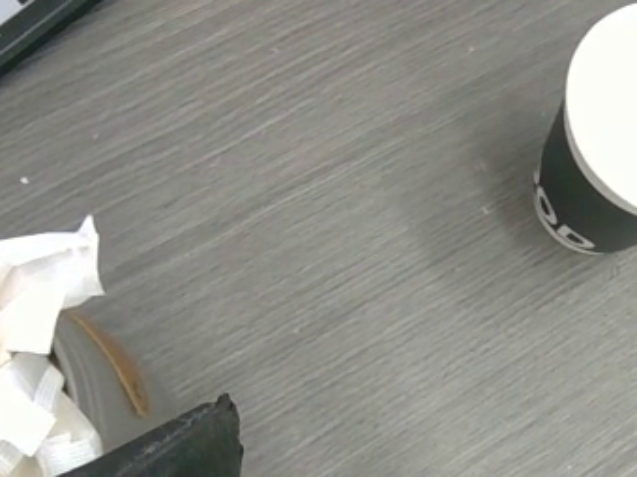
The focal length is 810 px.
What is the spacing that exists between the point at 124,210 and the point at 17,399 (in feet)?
0.810

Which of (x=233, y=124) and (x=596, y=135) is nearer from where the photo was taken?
(x=596, y=135)

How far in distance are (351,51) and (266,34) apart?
4.1 cm

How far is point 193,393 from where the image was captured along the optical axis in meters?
0.374

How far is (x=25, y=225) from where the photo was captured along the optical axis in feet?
1.297

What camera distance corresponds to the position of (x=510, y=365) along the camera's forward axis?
1.227 feet

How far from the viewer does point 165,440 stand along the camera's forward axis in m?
0.126

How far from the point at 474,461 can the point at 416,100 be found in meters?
0.179

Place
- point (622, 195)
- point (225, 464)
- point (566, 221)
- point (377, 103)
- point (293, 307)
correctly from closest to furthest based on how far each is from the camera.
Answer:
point (225, 464) < point (622, 195) < point (566, 221) < point (293, 307) < point (377, 103)

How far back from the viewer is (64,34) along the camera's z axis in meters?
0.419

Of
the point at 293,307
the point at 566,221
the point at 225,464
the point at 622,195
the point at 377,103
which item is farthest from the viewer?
the point at 377,103

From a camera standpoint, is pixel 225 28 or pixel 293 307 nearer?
pixel 293 307

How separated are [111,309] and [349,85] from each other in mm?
154

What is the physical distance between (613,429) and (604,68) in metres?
0.174

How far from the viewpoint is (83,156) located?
40.3 centimetres

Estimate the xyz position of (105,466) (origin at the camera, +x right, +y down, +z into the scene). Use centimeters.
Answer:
(-2.8, 3.2, 11.6)

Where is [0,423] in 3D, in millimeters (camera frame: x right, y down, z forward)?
(-54, 33, 152)

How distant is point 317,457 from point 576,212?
15.9 cm

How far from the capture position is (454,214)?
1.294ft

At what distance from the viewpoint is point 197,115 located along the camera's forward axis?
1.340 feet

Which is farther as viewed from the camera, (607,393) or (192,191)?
(192,191)

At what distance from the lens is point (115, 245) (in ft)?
1.286

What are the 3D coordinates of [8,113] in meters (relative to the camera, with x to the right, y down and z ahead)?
(-0.136, -0.055, 0.409)
